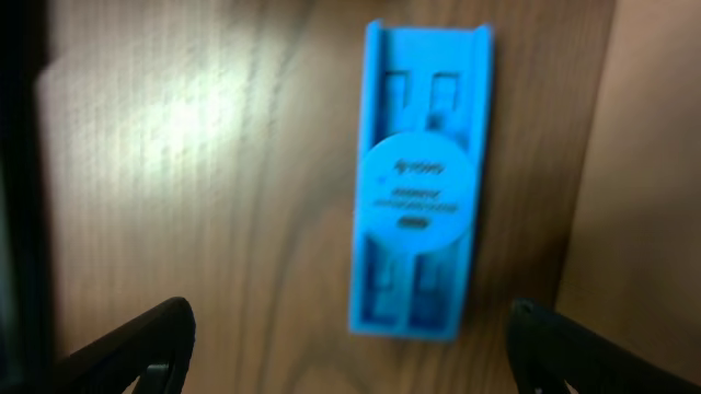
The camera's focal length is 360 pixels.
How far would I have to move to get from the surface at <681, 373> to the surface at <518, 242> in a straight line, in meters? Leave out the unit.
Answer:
0.078
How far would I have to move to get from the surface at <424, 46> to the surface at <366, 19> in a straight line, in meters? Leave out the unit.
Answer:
0.033
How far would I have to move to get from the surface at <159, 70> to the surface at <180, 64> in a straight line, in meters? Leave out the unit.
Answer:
0.011
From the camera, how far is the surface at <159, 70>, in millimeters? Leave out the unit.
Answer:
176
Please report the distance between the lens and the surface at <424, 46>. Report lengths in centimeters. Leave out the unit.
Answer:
15.3
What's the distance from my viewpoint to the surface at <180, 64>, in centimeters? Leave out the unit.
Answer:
17.5
